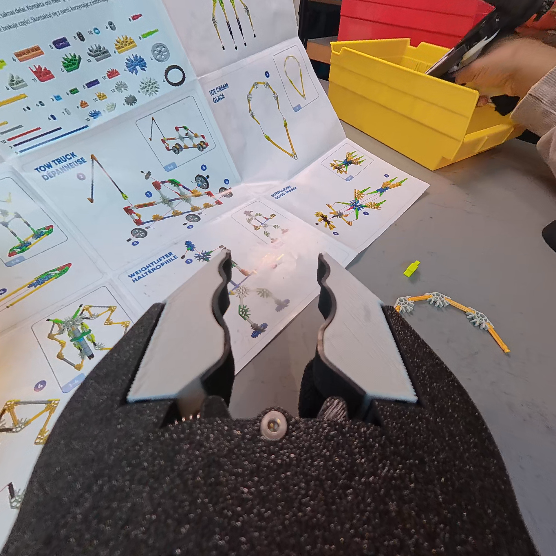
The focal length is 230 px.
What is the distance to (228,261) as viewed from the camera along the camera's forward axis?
0.424 ft

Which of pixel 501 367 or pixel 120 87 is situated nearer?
pixel 501 367

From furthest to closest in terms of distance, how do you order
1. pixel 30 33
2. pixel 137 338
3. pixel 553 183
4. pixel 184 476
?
pixel 553 183
pixel 30 33
pixel 137 338
pixel 184 476

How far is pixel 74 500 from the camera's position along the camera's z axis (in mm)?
44

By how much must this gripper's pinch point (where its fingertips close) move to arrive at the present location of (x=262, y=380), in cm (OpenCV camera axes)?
(-1.1, 8.8, 1.5)

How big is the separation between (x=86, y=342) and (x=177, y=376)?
0.524 feet

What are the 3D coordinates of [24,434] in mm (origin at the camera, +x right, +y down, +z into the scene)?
(-152, 94, 140)

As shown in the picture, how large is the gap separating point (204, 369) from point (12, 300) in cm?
23.3

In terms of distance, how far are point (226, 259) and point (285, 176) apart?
242 mm

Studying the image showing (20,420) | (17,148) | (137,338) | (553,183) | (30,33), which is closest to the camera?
(137,338)

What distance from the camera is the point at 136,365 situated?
6.9 centimetres

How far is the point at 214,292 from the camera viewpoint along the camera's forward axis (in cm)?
9.9

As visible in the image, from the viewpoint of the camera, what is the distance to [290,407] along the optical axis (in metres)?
0.158

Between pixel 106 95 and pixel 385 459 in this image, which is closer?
pixel 385 459

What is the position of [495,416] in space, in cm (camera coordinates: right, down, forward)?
(15.1, 9.6, 16.2)

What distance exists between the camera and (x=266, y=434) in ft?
0.170

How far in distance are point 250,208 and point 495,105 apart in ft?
1.479

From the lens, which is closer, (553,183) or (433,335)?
(433,335)

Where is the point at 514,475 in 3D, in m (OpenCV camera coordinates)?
(0.145, 0.120, 0.143)

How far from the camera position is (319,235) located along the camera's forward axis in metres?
0.260

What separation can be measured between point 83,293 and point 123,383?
0.185 metres

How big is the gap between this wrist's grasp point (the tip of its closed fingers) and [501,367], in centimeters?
19.8

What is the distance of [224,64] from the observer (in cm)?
26.3

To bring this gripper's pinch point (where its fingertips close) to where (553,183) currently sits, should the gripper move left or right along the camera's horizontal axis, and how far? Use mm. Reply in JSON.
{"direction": "right", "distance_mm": 424}

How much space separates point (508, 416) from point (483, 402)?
0.016 meters

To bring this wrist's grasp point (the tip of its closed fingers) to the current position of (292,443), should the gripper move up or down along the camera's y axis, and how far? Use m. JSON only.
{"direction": "down", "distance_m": 0.050}

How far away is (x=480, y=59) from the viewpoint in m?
0.343
